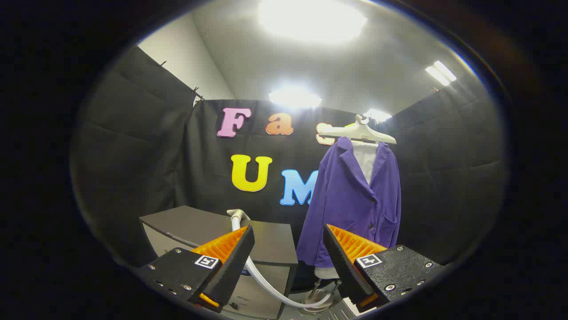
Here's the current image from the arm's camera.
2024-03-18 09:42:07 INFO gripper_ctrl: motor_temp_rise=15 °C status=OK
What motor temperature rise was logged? The logged motor temperature rise was 15 °C.
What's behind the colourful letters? Black curtain-like backdrop
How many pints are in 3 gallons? There are 24 pints in 3 gallons.
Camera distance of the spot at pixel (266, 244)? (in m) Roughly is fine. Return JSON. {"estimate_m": 0.37}
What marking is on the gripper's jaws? Each jaw has a small square black-and-white marker on it.
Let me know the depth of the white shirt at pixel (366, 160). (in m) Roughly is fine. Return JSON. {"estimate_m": 0.54}
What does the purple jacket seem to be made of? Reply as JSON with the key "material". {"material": "fabric"}
